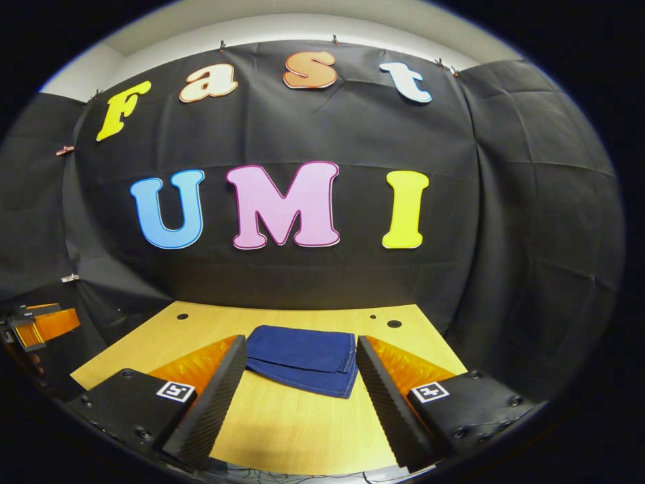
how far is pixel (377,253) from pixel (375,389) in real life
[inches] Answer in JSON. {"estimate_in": 27.2}
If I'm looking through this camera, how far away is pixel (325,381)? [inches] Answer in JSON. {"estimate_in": 17.2}
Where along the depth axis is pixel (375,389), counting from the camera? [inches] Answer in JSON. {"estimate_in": 3.6}
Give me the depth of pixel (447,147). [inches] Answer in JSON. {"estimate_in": 26.3}
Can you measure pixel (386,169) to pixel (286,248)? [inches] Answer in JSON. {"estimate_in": 18.7}
